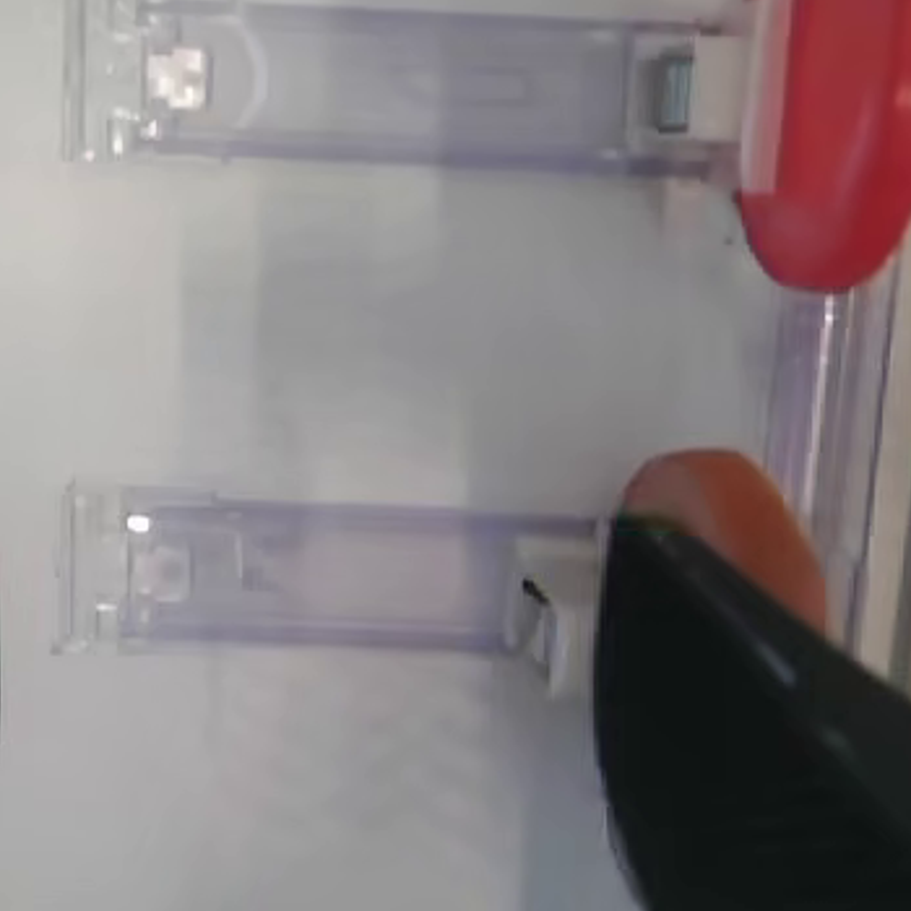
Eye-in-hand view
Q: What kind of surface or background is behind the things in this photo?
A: They are against a smooth, pale grey-white surface.
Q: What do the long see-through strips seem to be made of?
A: Clear plastic
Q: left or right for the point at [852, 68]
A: Right, that's it.
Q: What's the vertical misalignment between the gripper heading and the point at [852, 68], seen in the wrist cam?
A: Looks like 21 mm up.
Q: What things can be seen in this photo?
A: There are two long clear strips with white pieces at their ends, a red rounded object, an orange rounded object, a clear bar at the right and a black gripper finger.
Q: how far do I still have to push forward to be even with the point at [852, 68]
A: That'd be 119 mm.
